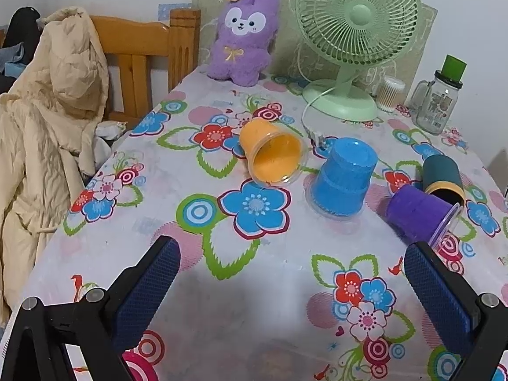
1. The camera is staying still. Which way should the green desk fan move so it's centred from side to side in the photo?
left
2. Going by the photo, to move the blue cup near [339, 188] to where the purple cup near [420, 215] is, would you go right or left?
right
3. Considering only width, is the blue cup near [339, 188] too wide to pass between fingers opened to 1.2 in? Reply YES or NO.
YES
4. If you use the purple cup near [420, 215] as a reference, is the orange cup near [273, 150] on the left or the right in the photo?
left
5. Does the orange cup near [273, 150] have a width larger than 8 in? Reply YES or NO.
NO
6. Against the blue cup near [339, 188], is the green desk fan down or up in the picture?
up
